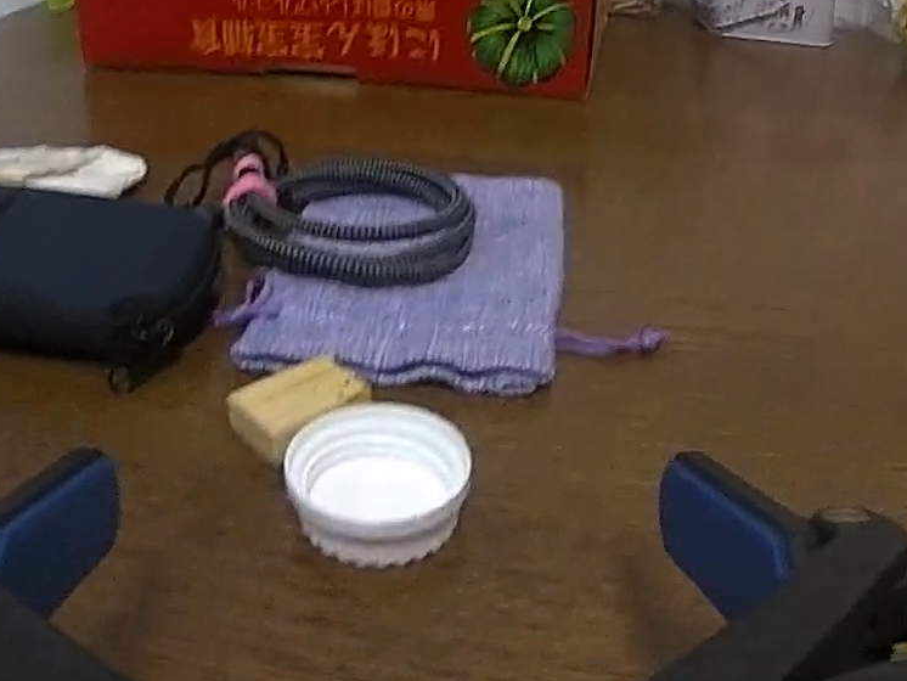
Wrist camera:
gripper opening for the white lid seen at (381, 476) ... 1.6 inches
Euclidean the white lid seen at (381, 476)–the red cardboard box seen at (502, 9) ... 13.5 inches
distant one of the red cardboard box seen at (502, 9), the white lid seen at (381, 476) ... the red cardboard box
